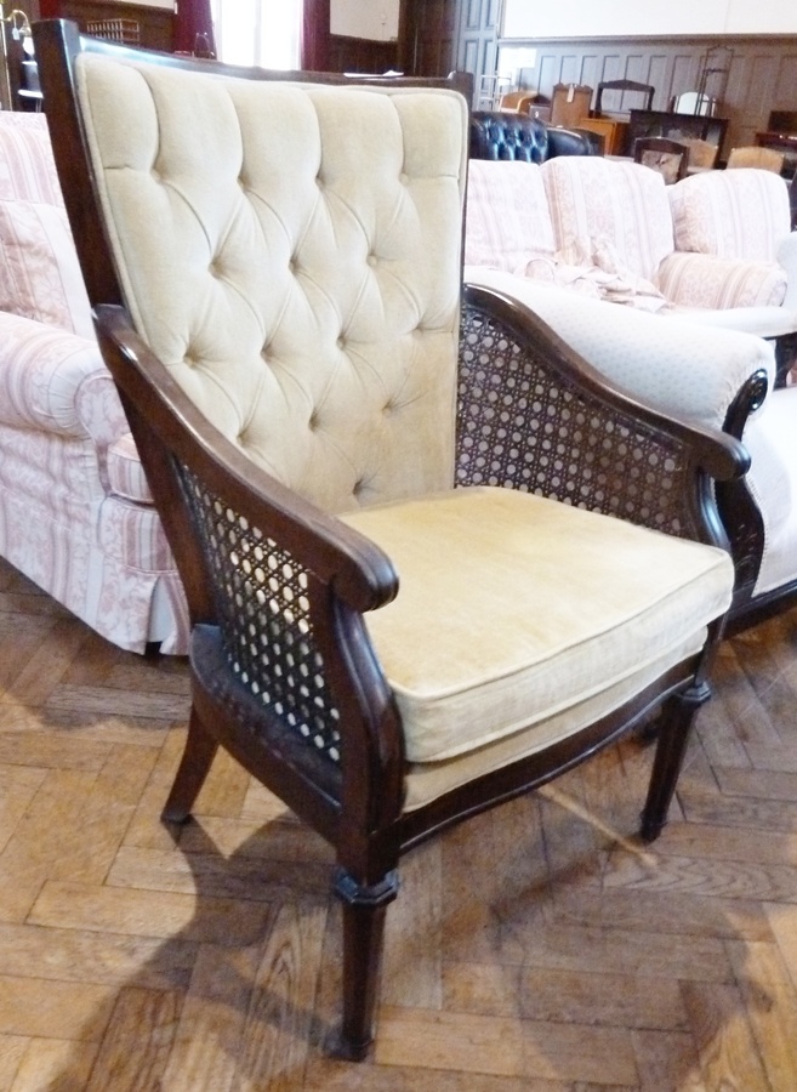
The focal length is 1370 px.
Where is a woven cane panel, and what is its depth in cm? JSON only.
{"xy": [266, 620], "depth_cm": 168.9}
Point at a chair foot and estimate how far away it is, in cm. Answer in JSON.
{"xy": [362, 956], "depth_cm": 166.1}
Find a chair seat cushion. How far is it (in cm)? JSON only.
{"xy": [523, 612], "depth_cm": 170.8}
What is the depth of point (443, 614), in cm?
169.3
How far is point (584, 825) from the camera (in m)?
2.20
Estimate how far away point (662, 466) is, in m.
2.01
